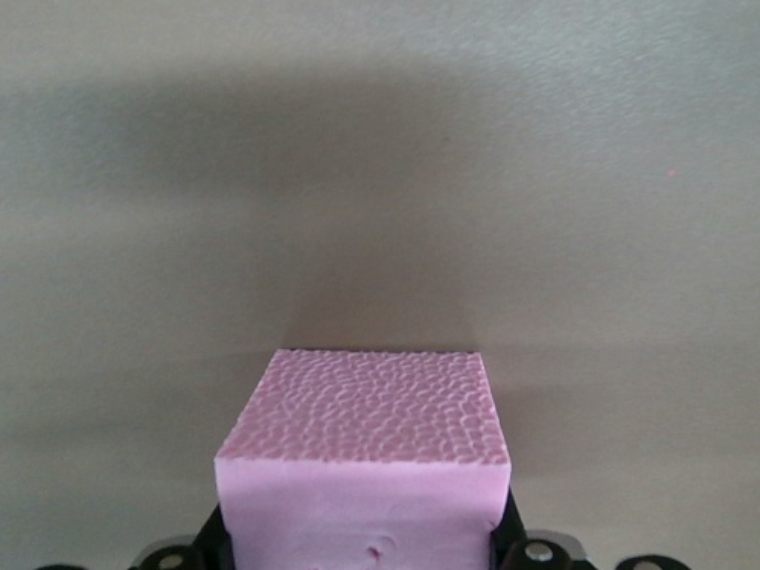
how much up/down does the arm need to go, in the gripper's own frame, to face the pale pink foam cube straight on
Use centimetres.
2.9 cm up

